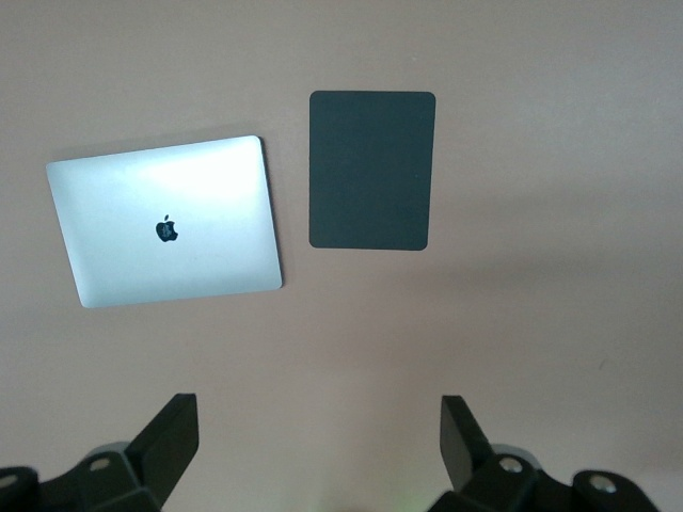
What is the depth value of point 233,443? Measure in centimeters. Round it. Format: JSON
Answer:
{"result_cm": 66}
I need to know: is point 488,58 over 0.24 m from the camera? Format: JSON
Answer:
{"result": true}
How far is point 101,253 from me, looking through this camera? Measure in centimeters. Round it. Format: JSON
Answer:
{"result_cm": 60}
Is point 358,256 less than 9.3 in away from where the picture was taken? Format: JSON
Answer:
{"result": false}
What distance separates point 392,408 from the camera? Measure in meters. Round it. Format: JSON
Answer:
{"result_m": 0.63}
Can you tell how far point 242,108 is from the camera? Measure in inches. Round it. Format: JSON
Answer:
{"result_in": 22}
